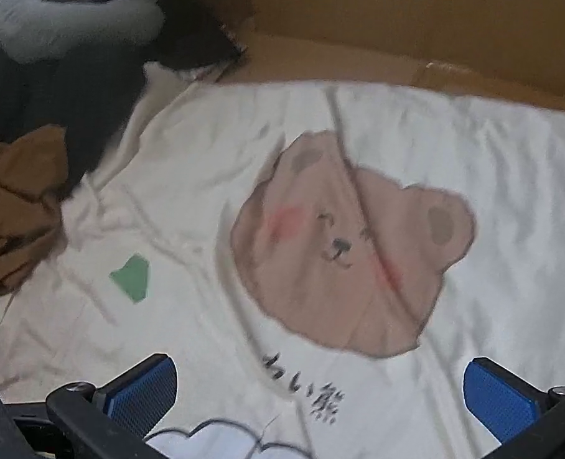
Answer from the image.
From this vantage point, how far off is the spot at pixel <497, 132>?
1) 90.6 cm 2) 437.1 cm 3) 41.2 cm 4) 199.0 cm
3
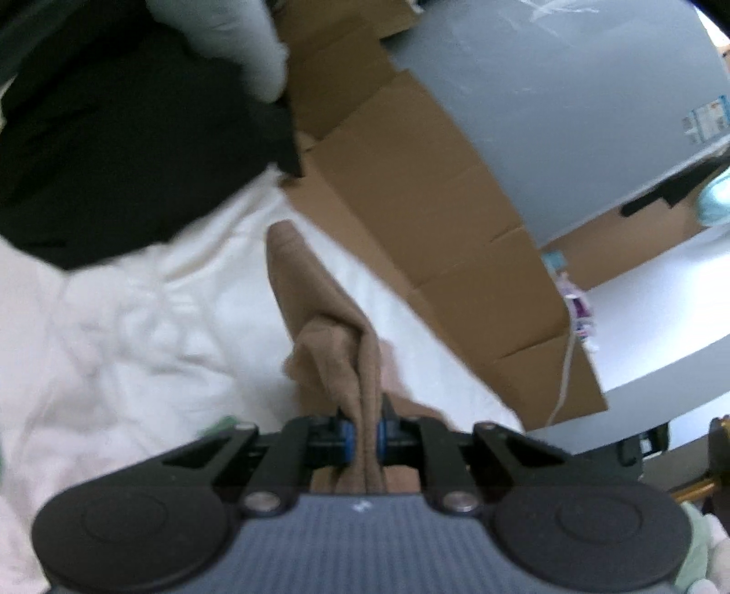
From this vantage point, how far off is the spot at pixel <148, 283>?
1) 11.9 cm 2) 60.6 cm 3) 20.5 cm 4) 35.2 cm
3
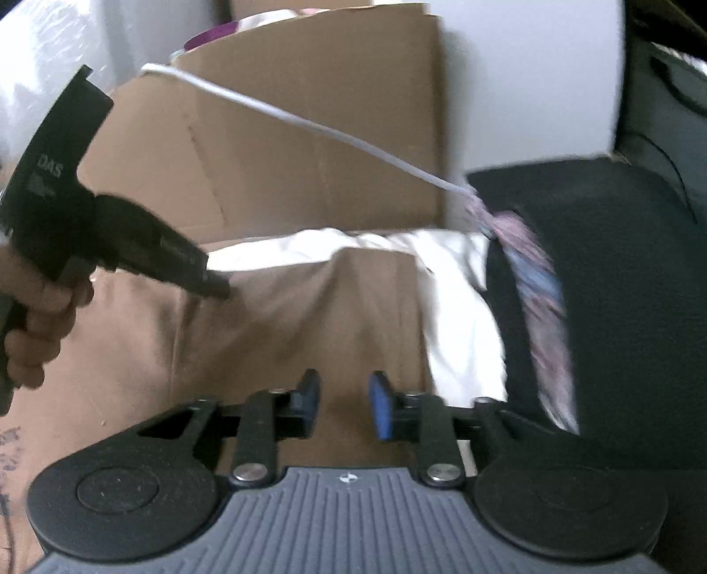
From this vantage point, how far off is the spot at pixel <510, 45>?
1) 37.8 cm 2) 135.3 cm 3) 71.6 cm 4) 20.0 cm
4
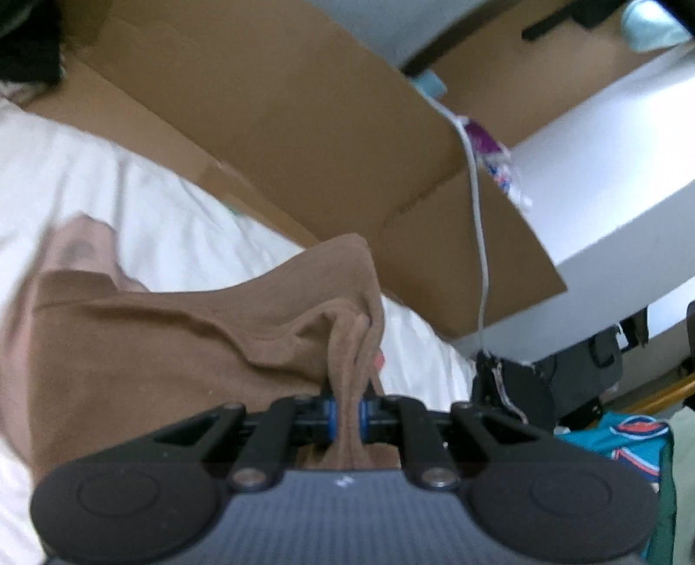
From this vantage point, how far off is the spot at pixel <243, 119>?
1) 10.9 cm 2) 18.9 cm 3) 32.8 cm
3
